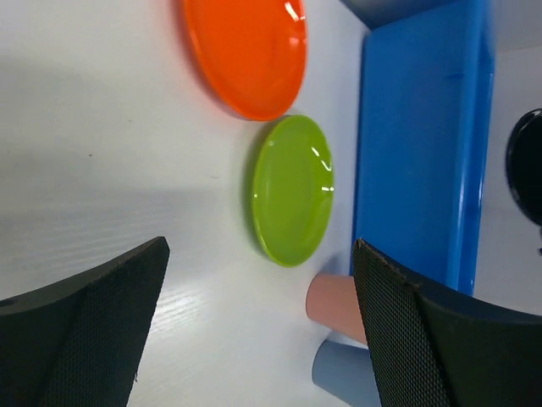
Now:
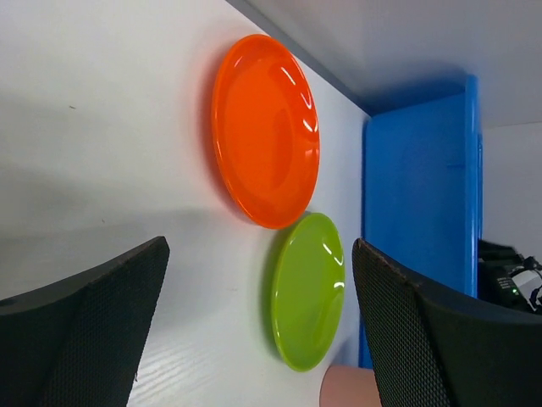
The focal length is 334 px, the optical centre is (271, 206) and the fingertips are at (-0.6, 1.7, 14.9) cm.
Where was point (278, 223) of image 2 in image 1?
[260, 114]
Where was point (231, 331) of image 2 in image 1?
[211, 216]
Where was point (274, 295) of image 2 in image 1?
[254, 196]
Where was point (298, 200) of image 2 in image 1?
[283, 91]
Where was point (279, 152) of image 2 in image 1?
[262, 41]
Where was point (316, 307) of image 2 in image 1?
[302, 210]
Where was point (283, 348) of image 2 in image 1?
[266, 244]
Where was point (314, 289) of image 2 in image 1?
[300, 193]
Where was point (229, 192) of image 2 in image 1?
[209, 81]
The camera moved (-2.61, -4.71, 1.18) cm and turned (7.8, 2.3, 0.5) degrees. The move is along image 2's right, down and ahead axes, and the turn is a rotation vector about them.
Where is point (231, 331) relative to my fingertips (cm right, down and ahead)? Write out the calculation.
Same point in image 1: (211, 216)
Lens distortion: small
With the camera's turn undone = (211, 216) rotated by (-7.8, -2.3, -0.5) degrees = (196, 263)
Shift in y = 263 - 331 = -68 px
Pixels from centre = 263 - 206 = 57 px
Depth = (focal length * move down - pixels from centre * move ahead) / shift = (334 * (-4.71) - 57 * 1.18) / (-68) = (-1573.14 - 67.26) / (-68) = -1640.4 / (-68) = 24.1 cm
Right of the camera = (x - centre x) * depth / focal length = (231 - 271) * 24.1 / 334 = -2.9 cm
Down from the camera = (y - centre y) * depth / focal length = (331 - 206) * 24.1 / 334 = 9.0 cm
From the fingertips = (right, down, depth) - fingertips = (-2.9, 9.0, 24.1) - (-0.6, 1.7, 14.9) = (-2.3, 7.3, 9.2) cm
Between the fingers? no
